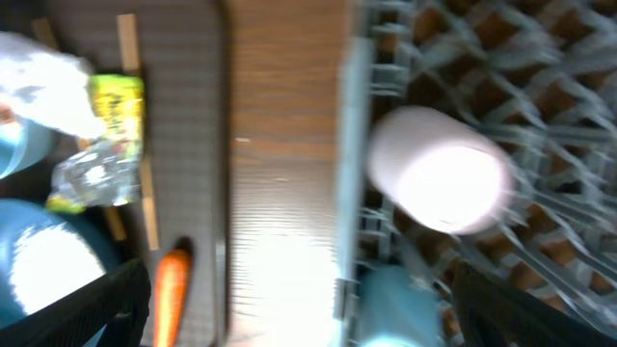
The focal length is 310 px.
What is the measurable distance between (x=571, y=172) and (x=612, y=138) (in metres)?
0.085

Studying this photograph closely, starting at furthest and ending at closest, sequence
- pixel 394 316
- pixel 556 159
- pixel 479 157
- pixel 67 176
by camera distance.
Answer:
pixel 67 176 → pixel 556 159 → pixel 394 316 → pixel 479 157

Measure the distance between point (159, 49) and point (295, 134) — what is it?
0.157 meters

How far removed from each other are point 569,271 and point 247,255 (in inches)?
11.99

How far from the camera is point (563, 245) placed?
0.284 m

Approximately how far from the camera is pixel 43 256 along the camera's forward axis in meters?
0.363

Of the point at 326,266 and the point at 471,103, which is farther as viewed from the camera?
the point at 326,266

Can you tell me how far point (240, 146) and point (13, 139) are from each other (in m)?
0.259

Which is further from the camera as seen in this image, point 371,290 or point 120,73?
point 120,73

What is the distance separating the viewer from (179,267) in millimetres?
320

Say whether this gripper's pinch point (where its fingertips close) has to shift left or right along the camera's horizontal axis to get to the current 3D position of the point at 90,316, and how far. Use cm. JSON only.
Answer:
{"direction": "left", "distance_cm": 4.8}

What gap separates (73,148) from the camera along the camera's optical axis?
337 millimetres

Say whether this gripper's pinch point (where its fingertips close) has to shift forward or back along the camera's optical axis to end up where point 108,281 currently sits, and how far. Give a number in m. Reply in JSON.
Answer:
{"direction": "back", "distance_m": 0.018}

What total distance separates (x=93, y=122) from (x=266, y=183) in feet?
0.605

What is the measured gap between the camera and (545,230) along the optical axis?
0.896 ft

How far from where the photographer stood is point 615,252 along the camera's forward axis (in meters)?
0.267

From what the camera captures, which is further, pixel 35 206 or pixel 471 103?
pixel 35 206

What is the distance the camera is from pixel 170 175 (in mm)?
328

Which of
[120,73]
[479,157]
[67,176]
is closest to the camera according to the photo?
[479,157]

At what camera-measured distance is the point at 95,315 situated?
0.071 meters

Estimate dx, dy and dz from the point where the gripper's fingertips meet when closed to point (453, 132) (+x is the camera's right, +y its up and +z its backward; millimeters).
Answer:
(83, 57, -79)

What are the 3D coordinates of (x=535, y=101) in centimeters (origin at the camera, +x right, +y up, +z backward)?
(19.8, 6.1, -26.7)

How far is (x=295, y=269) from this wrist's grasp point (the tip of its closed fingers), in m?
0.246

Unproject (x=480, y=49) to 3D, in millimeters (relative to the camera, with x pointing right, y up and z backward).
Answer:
(147, 103, -260)

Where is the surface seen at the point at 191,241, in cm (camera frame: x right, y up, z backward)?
(-12.4, -7.5, -33.8)

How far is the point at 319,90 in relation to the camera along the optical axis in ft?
0.965

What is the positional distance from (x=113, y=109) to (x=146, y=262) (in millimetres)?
170
